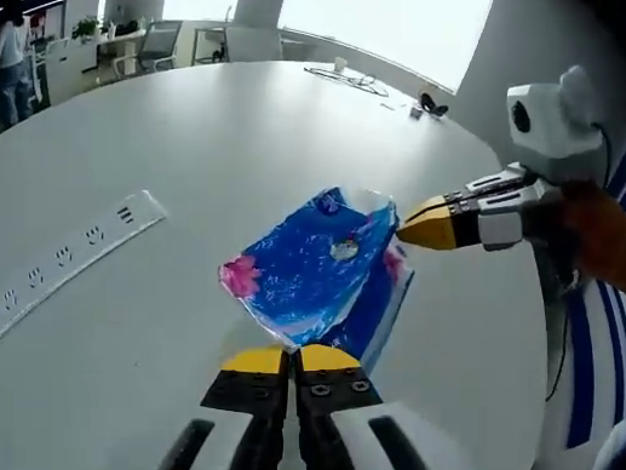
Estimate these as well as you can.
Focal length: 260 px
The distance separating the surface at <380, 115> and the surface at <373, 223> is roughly 26.8 inches.
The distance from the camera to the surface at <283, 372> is 3.4 inches.
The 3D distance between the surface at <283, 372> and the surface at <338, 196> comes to 5.3 inches.
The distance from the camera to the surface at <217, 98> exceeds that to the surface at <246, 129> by 2.9 inches.
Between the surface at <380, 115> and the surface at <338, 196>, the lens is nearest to the surface at <338, 196>.
